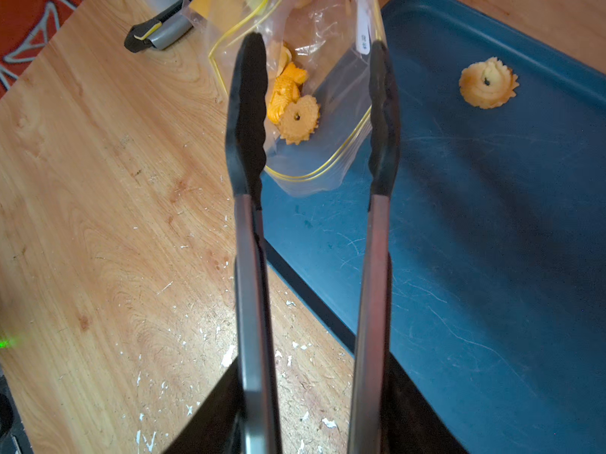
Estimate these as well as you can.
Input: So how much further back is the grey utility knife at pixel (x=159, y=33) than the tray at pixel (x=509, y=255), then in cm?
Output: Approximately 11.1 cm.
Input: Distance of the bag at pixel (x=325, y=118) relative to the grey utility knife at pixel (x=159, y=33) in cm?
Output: Approximately 22.3 cm.
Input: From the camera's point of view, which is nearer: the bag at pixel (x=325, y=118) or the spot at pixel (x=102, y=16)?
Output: The bag at pixel (x=325, y=118).
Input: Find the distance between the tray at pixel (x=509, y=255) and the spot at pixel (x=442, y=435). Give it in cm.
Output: Approximately 17.7 cm.
